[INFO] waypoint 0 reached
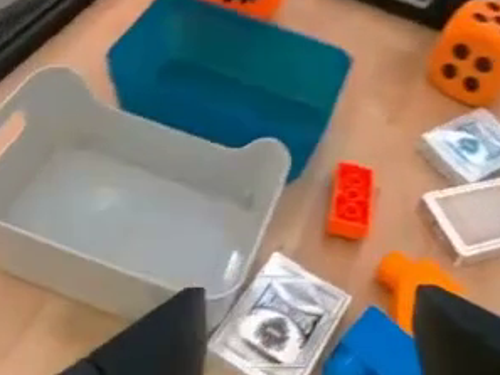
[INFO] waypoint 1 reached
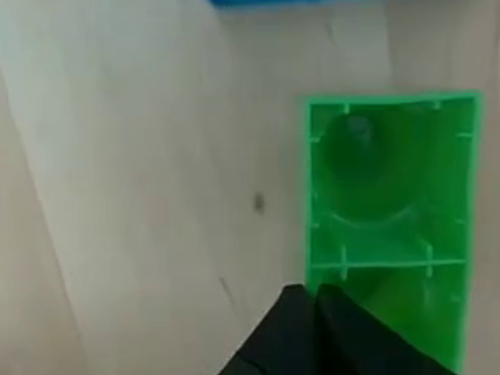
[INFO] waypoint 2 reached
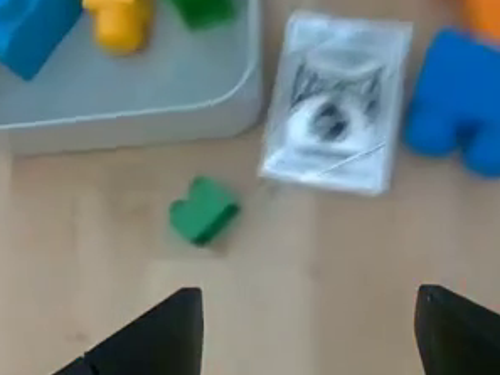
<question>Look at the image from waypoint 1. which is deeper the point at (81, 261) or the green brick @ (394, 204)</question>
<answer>I think the point at (81, 261).</answer>
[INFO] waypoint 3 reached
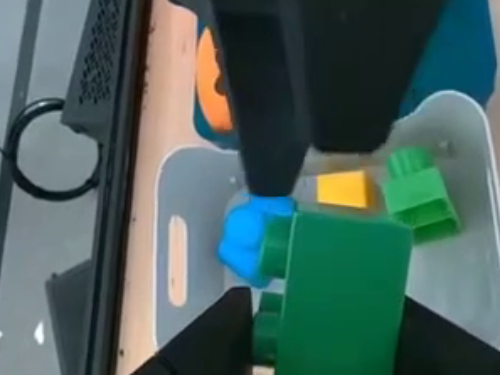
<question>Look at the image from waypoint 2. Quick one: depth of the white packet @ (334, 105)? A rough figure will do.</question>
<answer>Around 11 inches.</answer>
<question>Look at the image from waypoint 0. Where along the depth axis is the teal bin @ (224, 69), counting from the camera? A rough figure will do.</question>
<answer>Maybe 21 inches.</answer>
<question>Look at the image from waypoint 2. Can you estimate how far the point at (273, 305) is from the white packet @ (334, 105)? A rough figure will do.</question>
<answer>About 4 inches, straight-line.</answer>
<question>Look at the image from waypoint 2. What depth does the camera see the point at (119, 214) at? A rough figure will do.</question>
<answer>It's roughly 13 inches from the lens.</answer>
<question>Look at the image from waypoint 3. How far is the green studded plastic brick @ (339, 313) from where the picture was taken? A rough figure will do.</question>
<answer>Roughly 3 inches from the viewpoint.</answer>
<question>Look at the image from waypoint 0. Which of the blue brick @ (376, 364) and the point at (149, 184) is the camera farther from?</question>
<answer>The point at (149, 184).</answer>
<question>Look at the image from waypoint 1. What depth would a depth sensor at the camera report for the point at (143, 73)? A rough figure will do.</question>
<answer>5 inches, roughly.</answer>
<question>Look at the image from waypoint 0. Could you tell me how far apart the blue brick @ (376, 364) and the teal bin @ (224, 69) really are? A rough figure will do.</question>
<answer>13 inches or so.</answer>
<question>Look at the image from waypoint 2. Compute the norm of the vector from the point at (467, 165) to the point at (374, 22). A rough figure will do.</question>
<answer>I get 4 inches.</answer>
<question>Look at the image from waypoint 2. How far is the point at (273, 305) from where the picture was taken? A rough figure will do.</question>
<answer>It's 12 inches away.</answer>
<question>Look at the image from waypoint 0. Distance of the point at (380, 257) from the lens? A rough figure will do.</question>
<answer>It's 17 inches away.</answer>
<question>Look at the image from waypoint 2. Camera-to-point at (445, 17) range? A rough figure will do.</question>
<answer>The depth is 12 inches.</answer>
